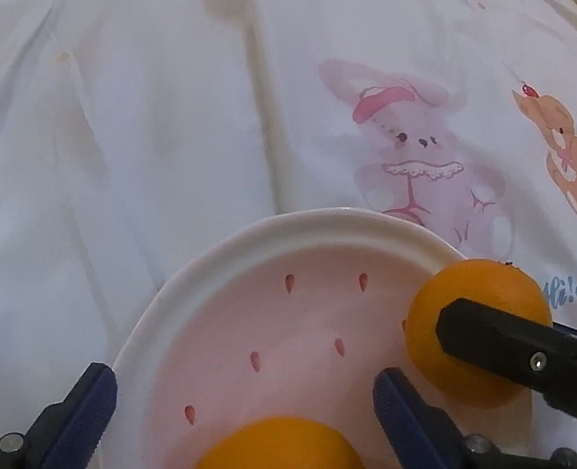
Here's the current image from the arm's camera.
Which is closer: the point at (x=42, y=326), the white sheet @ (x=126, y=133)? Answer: point at (x=42, y=326)
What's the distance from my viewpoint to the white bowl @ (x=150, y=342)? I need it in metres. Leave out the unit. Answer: 0.121
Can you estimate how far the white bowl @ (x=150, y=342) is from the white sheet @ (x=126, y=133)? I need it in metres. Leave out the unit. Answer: 0.110
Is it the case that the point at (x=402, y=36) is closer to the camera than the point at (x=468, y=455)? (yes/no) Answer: No.
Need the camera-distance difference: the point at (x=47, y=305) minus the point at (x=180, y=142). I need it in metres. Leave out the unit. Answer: -0.048
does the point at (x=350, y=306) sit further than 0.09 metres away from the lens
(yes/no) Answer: Yes.
